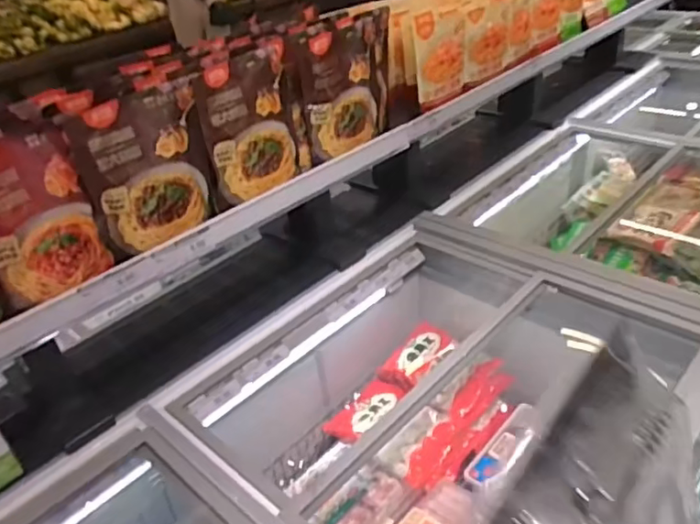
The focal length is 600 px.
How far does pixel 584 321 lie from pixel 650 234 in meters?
0.638

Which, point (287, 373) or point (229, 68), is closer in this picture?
point (229, 68)

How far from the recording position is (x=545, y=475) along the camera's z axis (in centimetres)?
22.2

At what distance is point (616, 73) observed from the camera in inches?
84.21

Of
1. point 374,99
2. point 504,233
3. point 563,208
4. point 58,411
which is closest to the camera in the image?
point 58,411

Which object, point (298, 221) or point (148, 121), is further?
point (298, 221)

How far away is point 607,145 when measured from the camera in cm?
205.5

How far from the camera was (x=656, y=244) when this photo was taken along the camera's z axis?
1580mm

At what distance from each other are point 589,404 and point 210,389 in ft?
2.790

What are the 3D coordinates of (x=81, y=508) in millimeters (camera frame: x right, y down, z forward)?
(-380, 349, 841)

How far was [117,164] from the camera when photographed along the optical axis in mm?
789

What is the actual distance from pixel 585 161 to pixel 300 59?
1.254 metres

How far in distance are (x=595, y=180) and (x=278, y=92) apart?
1248 millimetres

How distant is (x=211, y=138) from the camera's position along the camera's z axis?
89.6 centimetres

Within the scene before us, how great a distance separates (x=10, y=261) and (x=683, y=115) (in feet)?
7.913

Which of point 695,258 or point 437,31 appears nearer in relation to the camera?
point 437,31

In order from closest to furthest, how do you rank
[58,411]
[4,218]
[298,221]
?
1. [4,218]
2. [58,411]
3. [298,221]

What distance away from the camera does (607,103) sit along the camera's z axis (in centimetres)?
202.0

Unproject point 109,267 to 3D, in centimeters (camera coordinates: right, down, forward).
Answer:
(-33.3, 0.8, 82.6)

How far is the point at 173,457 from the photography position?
90.0cm

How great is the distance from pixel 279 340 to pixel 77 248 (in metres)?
0.430

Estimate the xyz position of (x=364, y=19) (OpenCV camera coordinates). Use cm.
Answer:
(2.5, -43.4, 106.5)

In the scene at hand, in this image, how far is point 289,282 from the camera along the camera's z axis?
3.924 feet
